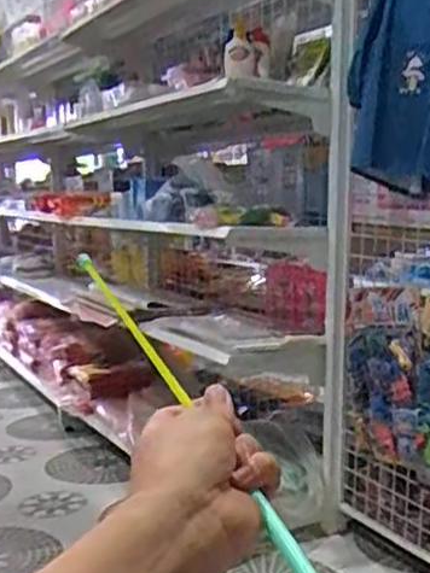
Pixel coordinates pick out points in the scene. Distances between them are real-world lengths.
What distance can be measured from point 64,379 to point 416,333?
5.087 ft

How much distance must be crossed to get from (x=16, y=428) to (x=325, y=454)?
4.557 ft

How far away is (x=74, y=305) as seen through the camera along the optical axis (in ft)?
8.042

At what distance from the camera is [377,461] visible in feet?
5.591

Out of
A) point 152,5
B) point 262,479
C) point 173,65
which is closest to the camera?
point 262,479

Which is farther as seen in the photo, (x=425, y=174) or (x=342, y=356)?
(x=342, y=356)

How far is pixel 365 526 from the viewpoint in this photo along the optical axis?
1.775 meters

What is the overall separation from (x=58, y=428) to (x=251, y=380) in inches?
28.91

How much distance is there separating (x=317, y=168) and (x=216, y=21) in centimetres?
56.0

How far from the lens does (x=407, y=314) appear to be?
1.571m

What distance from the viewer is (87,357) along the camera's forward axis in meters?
2.840

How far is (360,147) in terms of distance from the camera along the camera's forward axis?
1595 mm

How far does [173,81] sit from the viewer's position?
257.3cm

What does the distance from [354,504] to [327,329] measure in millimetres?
444

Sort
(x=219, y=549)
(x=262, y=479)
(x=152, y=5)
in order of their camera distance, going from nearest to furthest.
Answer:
(x=219, y=549) < (x=262, y=479) < (x=152, y=5)

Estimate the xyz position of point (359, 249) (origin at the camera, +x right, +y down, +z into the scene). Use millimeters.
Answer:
(341, -88, 1752)

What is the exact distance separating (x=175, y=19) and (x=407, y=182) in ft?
3.623

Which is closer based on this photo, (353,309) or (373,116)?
(373,116)

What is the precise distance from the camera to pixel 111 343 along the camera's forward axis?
272.9 centimetres

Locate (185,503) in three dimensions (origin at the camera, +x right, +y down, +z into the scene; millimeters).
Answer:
(-14, 105, 358)

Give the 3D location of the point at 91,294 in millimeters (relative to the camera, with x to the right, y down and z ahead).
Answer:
(-383, 31, 2421)

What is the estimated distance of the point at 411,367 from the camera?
155.2cm

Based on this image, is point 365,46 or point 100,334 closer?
point 365,46
